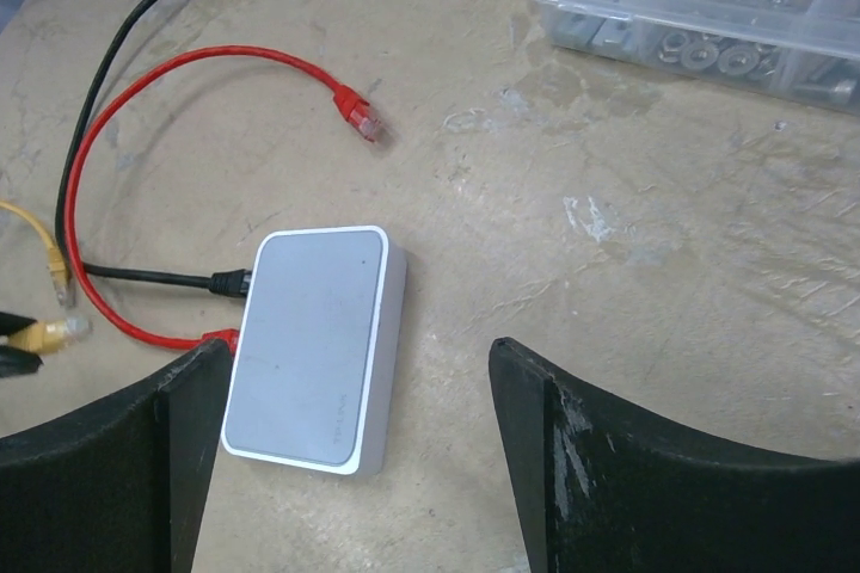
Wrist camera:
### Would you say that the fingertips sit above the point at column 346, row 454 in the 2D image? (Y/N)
Y.

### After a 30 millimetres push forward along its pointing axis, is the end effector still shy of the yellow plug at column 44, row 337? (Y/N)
Y

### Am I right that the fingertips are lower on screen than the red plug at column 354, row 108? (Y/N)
Y.

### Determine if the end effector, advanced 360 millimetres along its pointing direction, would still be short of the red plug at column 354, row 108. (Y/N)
N

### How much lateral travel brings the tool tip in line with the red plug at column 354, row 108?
From here, 4 millimetres to the left.

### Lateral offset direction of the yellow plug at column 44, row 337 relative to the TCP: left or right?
Left for the yellow plug at column 44, row 337.

